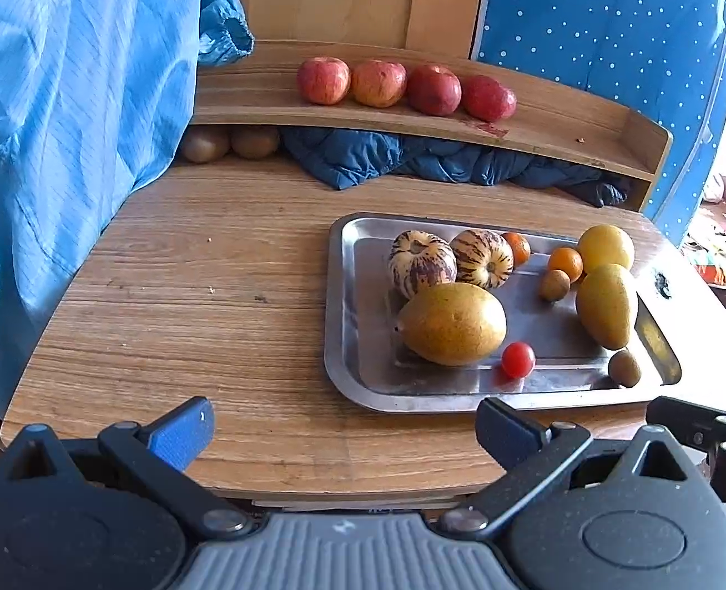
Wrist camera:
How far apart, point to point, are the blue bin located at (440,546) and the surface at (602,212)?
I can't see the blue bin here.

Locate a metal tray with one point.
(342,349)

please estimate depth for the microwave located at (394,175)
There isn't a microwave in this view.

